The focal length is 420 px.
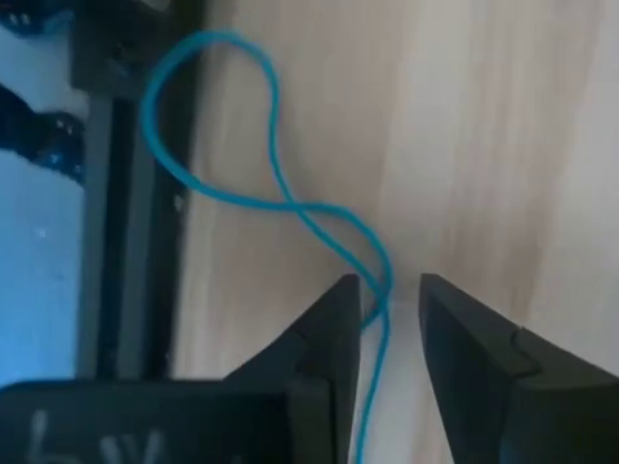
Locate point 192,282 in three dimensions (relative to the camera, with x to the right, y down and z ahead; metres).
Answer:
(-0.031, 0.014, 0.116)

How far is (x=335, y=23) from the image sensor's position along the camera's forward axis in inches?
3.99

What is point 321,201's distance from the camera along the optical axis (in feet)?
0.357

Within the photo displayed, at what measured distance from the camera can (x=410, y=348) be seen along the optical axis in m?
0.113

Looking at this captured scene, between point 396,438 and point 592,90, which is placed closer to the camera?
point 592,90

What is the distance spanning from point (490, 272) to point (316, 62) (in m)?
0.070

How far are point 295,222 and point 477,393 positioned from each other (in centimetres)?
6.0

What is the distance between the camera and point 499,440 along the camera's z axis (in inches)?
2.39

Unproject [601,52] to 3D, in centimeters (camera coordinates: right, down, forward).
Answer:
(7.1, -4.4, 9.6)

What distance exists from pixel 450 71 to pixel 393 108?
0.016 m

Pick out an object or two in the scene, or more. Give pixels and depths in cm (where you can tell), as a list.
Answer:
- twisted blue band (276, 181)
- black frame rail (125, 193): 10.9 cm

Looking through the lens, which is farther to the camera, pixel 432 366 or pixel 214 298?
pixel 214 298

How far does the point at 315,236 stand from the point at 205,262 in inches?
1.19

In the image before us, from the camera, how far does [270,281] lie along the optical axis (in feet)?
0.373

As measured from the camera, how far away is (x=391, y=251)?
109 mm

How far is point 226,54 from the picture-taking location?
4.14 inches

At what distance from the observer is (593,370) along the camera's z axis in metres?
0.057
